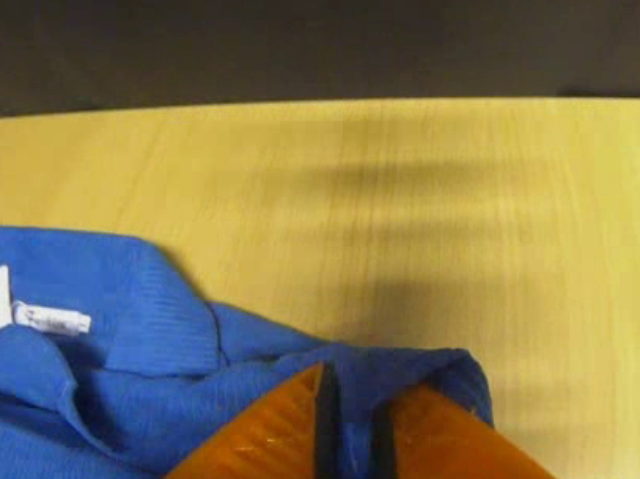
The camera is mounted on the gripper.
Of the point at [140, 153] and the point at [488, 241], nearest the camera position is the point at [488, 241].
In this image, the depth of the point at [91, 277] is roughly twenty-six centimetres.
In terms of distance to the camera, between the point at [162, 151] and the point at [398, 187] the larger belongs to the point at [162, 151].
The point at [612, 167] sits twenty-four centimetres from the camera.
The estimated depth of the point at [604, 63] from the camera is twenty-three centimetres.
The real-world distance between the point at [140, 153] and the point at [604, 63] is approximately thirty centimetres.
